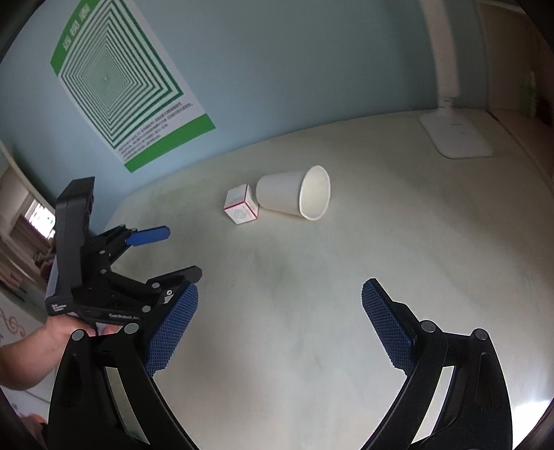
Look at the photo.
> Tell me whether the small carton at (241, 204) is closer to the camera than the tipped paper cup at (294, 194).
No.
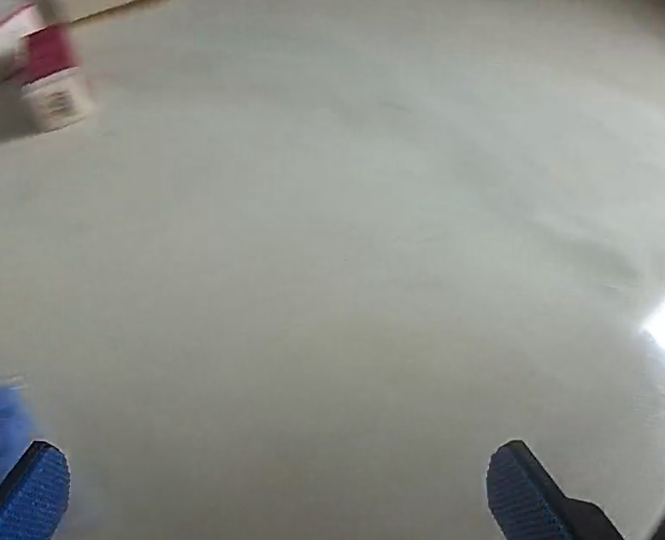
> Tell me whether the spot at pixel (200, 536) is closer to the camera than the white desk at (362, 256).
Yes.
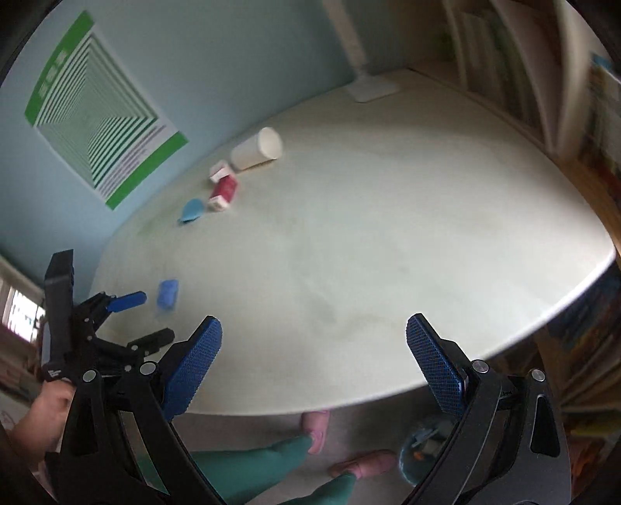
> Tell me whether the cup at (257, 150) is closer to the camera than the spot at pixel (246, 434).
Yes.
